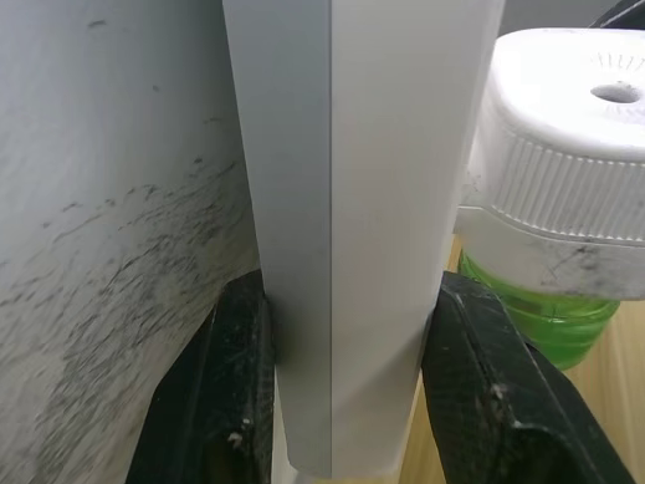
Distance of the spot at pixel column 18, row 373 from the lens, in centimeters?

Close to 7.3 centimeters.

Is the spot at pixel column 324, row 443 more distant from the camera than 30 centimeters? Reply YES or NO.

NO

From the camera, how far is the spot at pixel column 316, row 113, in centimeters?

I'd estimate 6.0 centimeters.

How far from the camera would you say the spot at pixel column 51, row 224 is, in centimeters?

That's 7.0 centimeters.

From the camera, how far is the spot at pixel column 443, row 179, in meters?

Estimated at 0.065 meters.

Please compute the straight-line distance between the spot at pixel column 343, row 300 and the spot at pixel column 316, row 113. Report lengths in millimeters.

Best guess: 30 millimeters.

